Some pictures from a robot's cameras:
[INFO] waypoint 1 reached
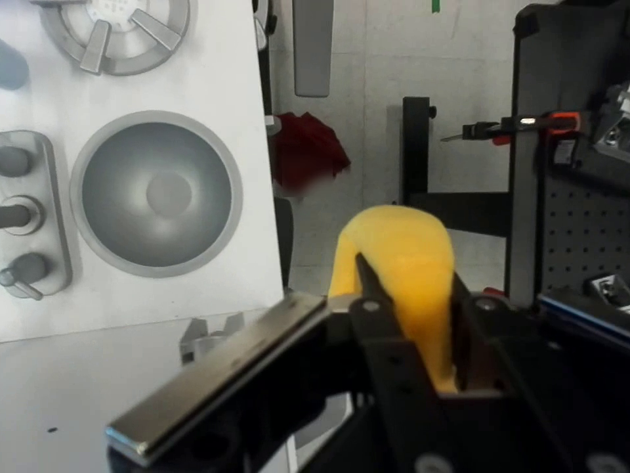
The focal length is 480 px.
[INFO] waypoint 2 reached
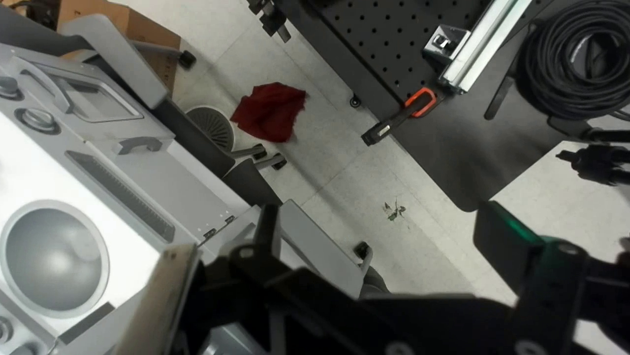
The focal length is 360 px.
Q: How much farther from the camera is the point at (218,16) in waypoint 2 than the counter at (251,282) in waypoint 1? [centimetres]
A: 84.1 cm.
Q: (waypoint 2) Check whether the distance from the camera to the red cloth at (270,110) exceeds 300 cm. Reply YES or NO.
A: NO.
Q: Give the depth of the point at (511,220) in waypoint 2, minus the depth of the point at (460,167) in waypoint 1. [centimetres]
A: -129.7 cm.
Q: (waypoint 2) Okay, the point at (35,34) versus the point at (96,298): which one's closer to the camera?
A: The point at (96,298).
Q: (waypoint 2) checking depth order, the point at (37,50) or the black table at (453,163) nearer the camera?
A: The black table at (453,163).
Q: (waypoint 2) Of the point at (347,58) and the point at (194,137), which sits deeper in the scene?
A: The point at (194,137).
